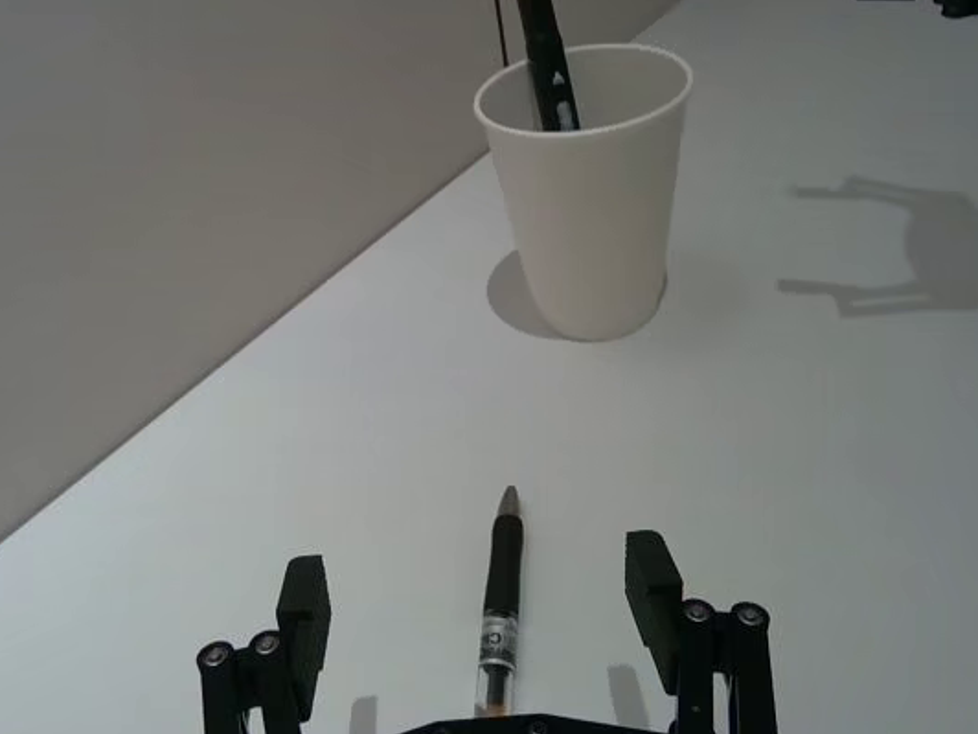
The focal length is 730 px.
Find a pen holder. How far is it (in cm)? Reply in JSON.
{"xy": [589, 190], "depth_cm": 28.5}
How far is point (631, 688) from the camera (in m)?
0.221
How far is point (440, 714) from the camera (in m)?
0.225
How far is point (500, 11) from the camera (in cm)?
48.9
